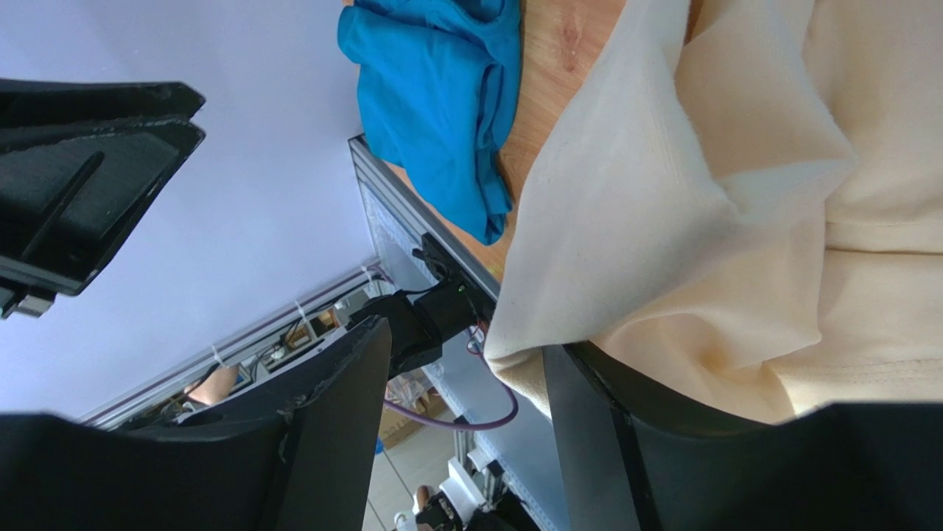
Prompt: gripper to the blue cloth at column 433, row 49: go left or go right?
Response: To bring the tool in line with the blue cloth at column 433, row 49, nudge it left.

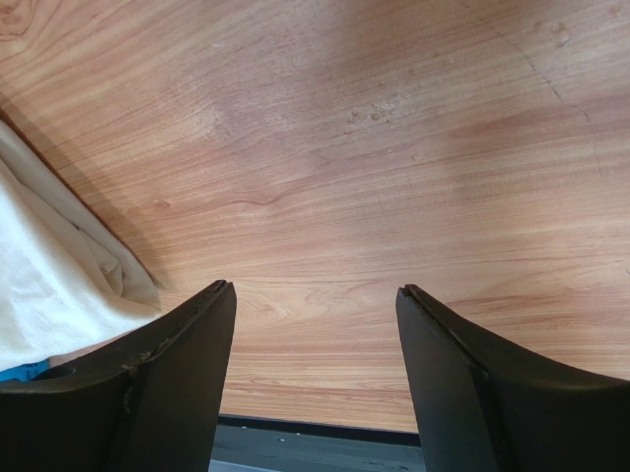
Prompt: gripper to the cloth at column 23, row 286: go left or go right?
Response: To bring the tool in line with the cloth at column 23, row 286, nudge it left.

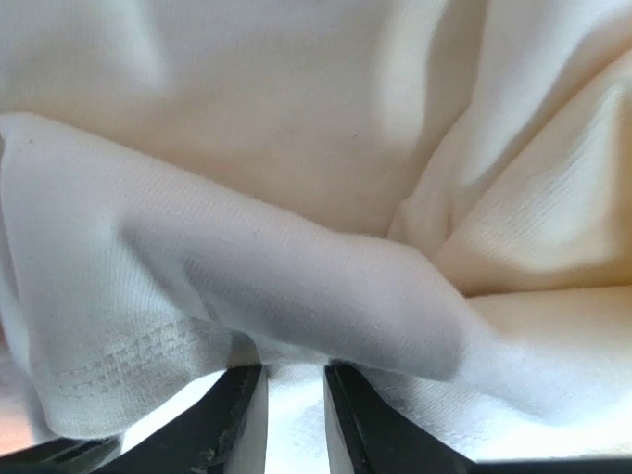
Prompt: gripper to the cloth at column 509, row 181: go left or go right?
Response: To bring the tool in line with the cloth at column 509, row 181, nudge it right.

